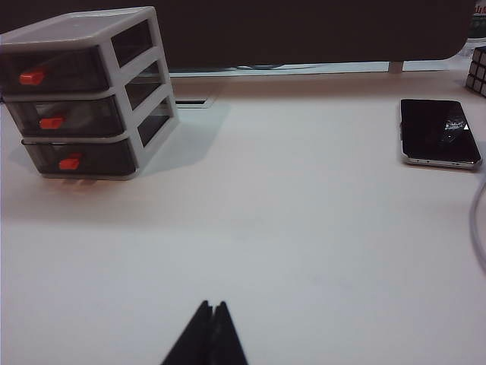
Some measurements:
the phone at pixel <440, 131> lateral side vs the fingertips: Right
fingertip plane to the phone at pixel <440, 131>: 33 centimetres
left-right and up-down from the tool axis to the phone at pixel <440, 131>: Right 23 centimetres / down 8 centimetres
